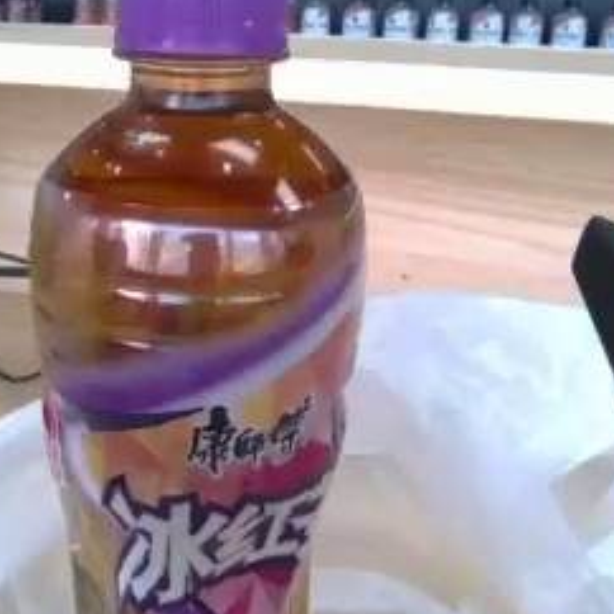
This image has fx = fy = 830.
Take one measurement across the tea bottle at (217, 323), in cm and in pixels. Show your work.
Actual span ≈ 5.4 cm
Edges: (34, 323), (361, 323)
Span in pixels = 361 − 34 = 327 px
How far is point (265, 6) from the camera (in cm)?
12.7
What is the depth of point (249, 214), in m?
0.123
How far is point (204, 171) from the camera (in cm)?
12.5
